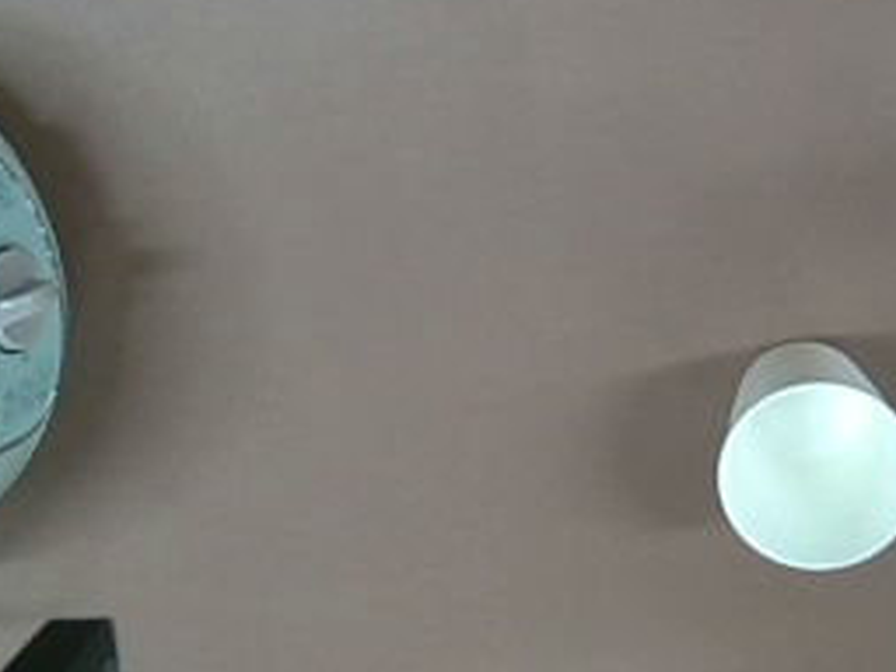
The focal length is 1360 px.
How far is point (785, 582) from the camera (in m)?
0.622
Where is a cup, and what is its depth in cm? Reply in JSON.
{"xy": [820, 460], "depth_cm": 52.7}
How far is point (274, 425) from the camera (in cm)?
61.4
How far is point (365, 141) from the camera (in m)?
0.586
